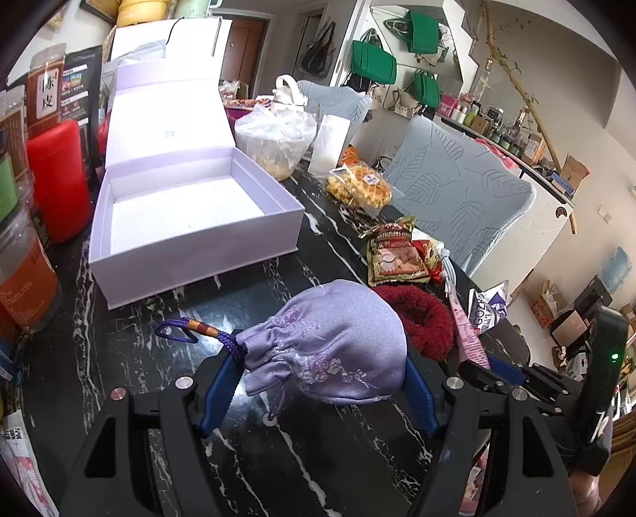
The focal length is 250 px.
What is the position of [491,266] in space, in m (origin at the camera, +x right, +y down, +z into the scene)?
(1.178, -0.020, 1.345)

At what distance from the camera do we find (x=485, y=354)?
0.191m

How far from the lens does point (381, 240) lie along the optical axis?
290 millimetres

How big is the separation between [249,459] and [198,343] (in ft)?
0.330

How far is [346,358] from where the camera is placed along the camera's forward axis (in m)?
0.085

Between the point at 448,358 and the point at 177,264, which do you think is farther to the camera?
the point at 448,358

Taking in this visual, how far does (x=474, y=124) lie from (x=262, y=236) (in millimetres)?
1761

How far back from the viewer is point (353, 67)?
4.657ft

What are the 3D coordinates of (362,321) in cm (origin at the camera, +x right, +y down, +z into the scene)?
(1.8, 2.0, 9.3)

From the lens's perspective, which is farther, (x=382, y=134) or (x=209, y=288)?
(x=382, y=134)

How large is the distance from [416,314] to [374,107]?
232.0 centimetres

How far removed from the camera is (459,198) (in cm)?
55.6

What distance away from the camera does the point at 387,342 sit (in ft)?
0.297

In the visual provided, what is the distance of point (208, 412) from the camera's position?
63 mm

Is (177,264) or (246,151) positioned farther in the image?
(246,151)

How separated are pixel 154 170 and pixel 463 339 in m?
0.462

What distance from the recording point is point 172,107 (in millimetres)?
311
